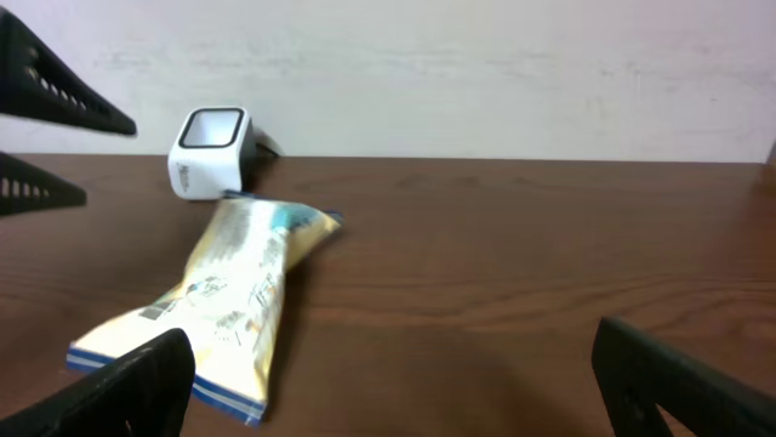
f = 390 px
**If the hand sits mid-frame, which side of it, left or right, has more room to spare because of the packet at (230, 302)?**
right

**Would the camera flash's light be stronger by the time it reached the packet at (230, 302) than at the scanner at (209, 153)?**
yes

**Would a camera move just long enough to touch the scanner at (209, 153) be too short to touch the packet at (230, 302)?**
no

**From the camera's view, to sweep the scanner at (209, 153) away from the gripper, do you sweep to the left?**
yes

